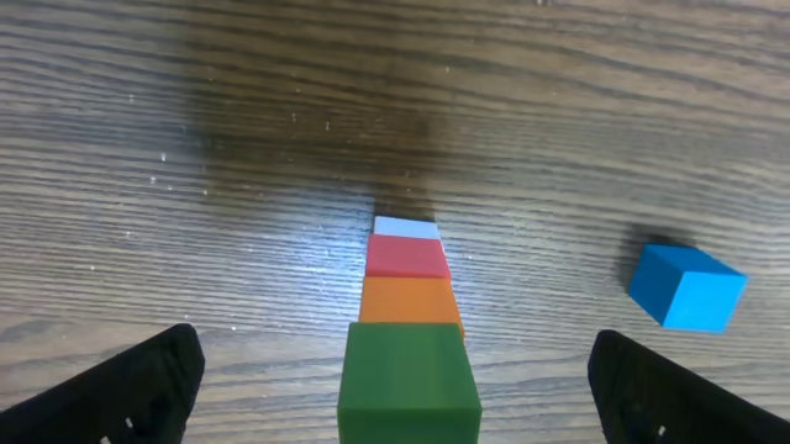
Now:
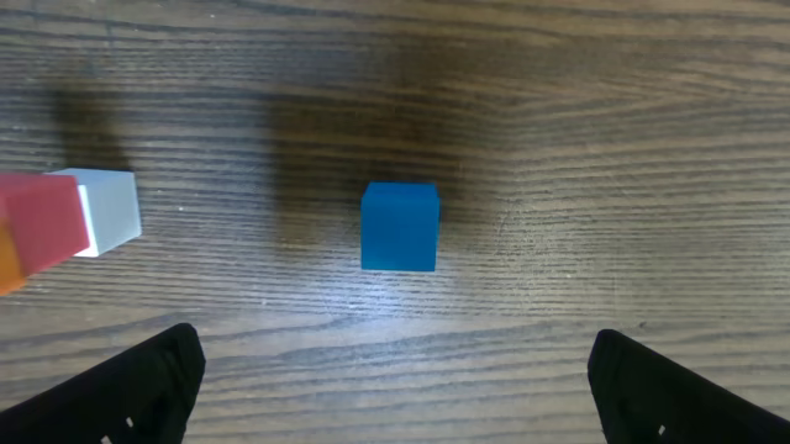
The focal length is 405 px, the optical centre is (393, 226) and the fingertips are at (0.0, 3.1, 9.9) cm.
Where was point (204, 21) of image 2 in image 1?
[545, 97]
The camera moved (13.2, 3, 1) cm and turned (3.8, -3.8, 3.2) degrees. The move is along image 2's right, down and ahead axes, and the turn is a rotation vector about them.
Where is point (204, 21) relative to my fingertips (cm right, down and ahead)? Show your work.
Match in image 1: (545, 97)
Lens distortion: small
Corrected for the turn = (545, 97) rotated by (-3.8, 3.8, -3.2) degrees = (566, 114)
Disparity in x = 566 − 204 = 362 px
Pixels from centre = 566 − 393 = 173 px
Depth = (focal length × move right − pixels from centre × move ahead) / disparity = (405 × 13.2 − 173 × 1) / 362 = (5346 − 173) / 362 = 5173 / 362 = 14.3 cm
Right of the camera = (x − centre x) × depth / focal length = (204 − 393) × 14.3 / 405 = -6.7 cm
Down from the camera = (y − centre y) × depth / focal length = (21 − 226) × 14.3 / 405 = -7.2 cm
From the fingertips = (right, down, depth) − fingertips = (-6.7, -7.2, 14.3) − (0.0, 3.1, 9.9) = (-6.7, -10.3, 4.4) cm
Would the fingertips close on that exact spot? no
